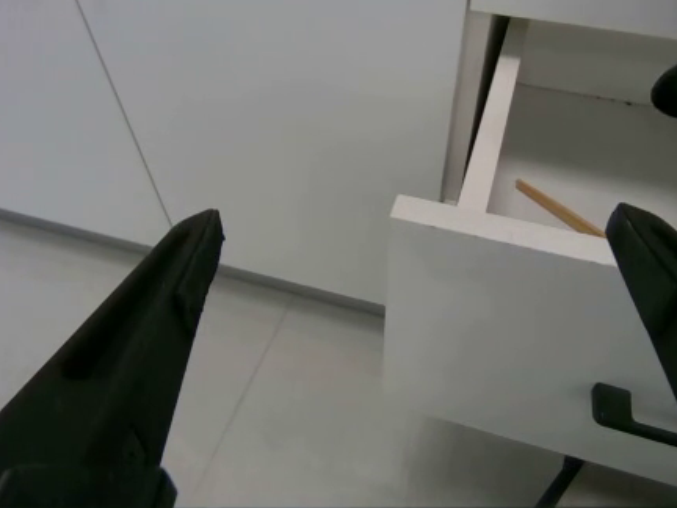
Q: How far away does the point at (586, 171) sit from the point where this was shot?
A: About 20.2 in.
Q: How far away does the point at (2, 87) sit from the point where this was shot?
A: About 25.8 in.
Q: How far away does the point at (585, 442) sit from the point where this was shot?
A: About 14.1 in.
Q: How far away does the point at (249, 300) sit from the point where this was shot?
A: About 33.7 in.
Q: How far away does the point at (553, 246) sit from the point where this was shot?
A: About 9.6 in.
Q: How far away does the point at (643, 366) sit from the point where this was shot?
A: About 10.9 in.
